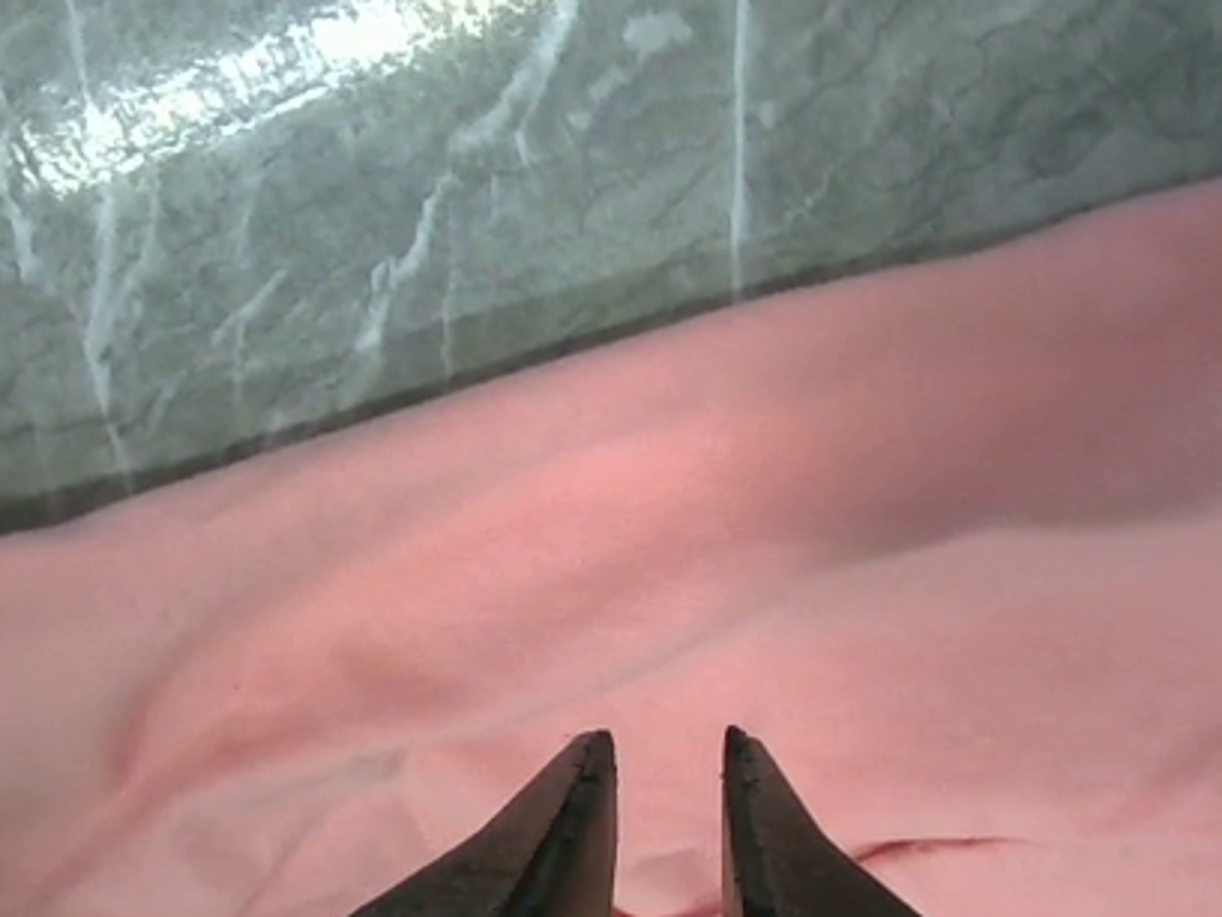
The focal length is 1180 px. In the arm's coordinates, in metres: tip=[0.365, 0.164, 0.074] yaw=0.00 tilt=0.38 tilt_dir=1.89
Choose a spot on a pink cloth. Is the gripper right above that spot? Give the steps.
Pink cloth: at (1157, 564)
Where the gripper would land: (724, 557)
Error right in the image ≈ 0.072 m
Error up in the image ≈ 0.002 m
Image right, in the arm's axes = (cos(yaw), sin(yaw)) = (cos(0.00), sin(0.00)) = (1.000, 0.000)
Image up, in the arm's axes = (-sin(yaw), cos(yaw)) = (0.000, 1.000)
Move = error right · image right + error up · image up = 0.072 · (1.000, 0.000) + 0.002 · (0.000, 1.000) = (0.072, 0.002) m
Goal = tip + move = (0.365, 0.164) + (0.072, 0.002) = (0.437, 0.166) m
Length of the move = √(0.072² + 0.002²) = 0.072 m
Lined up (within 0.02 m)? 0.072 ≥ 0.02, so no
